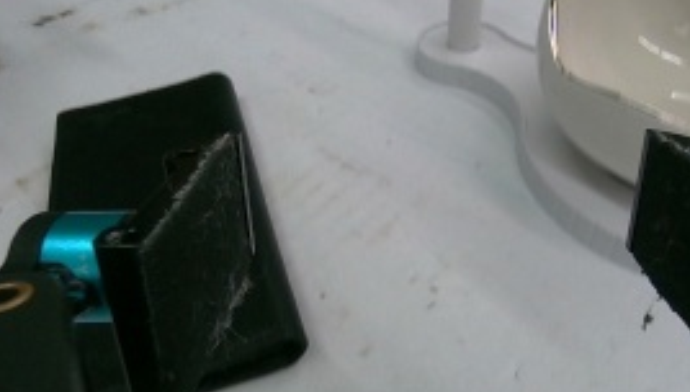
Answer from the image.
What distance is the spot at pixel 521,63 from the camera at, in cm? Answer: 32.0 cm
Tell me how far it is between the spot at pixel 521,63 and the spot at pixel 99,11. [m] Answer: 0.325 m
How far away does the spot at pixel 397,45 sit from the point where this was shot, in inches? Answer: 14.7 in
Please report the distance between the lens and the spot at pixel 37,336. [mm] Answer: 64 mm
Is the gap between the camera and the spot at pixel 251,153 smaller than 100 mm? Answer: no
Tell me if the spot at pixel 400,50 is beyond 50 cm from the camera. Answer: no
